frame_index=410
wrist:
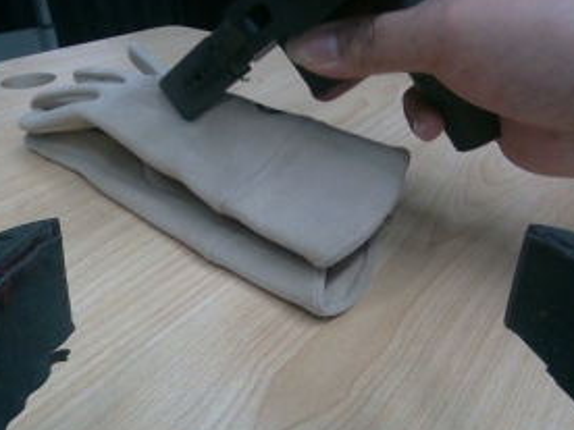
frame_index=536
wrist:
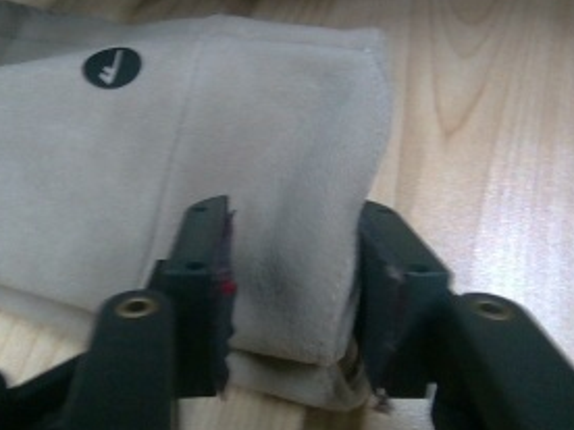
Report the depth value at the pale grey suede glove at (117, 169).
12 centimeters
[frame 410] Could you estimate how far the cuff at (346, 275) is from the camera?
20 centimeters
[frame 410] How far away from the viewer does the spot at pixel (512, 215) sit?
25 centimeters
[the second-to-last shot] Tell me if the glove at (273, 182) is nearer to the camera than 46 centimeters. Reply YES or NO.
YES
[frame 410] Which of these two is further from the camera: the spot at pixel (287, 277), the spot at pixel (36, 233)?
The spot at pixel (287, 277)
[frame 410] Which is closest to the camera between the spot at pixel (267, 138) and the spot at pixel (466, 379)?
The spot at pixel (466, 379)
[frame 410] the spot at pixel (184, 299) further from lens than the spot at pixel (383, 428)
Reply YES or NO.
YES
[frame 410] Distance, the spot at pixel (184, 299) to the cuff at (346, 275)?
7 centimeters
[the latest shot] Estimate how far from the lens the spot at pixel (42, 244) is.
11 centimeters
